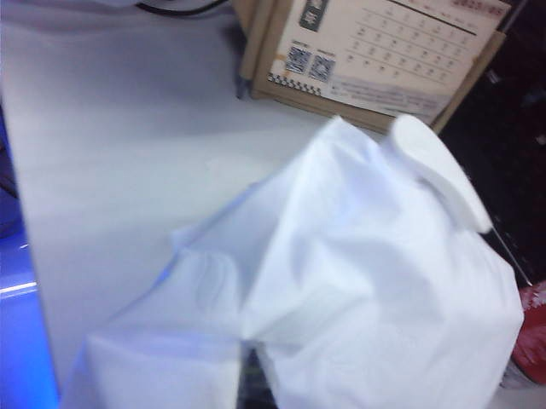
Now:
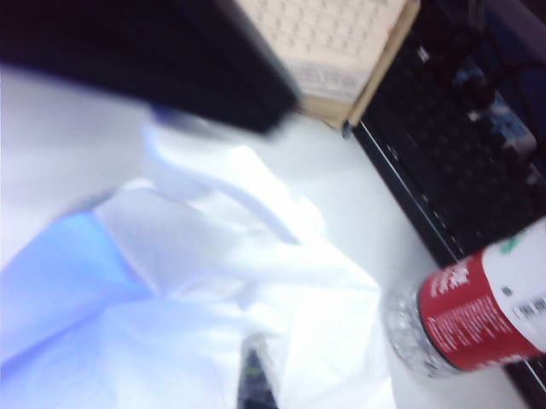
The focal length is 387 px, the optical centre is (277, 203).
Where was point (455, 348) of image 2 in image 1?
[535, 362]
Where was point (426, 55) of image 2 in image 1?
[496, 79]
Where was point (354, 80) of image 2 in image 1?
[435, 104]
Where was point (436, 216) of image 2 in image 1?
[508, 238]
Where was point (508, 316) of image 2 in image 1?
out of view
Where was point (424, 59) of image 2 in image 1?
[494, 82]
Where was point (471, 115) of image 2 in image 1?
[539, 139]
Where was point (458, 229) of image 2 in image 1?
[529, 250]
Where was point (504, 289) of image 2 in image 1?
out of view
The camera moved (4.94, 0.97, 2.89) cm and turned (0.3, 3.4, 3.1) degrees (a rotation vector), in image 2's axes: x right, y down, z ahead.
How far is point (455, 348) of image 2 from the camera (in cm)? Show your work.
Match in image 1: (535, 362)
Lens distortion: small
With the camera's turn undone = (535, 362) rotated by (-0.3, -3.4, -3.1) degrees = (511, 345)
Parallax in x = 511 − 455 = 56 px
Pixels from centre = 511 − 277 = 234 px
Depth = (focal length × move right − pixels from centre × move ahead) / parallax = (387 × 4.94 − 234 × 2.89) / 56 = (1911.78 − 676.26) / 56 = 1235.52 / 56 = 22.1 cm
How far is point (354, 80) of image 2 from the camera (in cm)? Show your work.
Match in image 1: (435, 104)
Lens distortion: small
With the camera's turn undone = (435, 104) rotated by (-0.3, -3.4, -3.1) degrees = (403, 101)
Parallax in x = 403 − 354 = 49 px
Pixels from centre = 403 − 277 = 126 px
Depth = (focal length × move right − pixels from centre × move ahead) / parallax = (387 × 4.94 − 126 × 2.89) / 49 = (1911.78 − 364.14) / 49 = 1547.64 / 49 = 31.6 cm
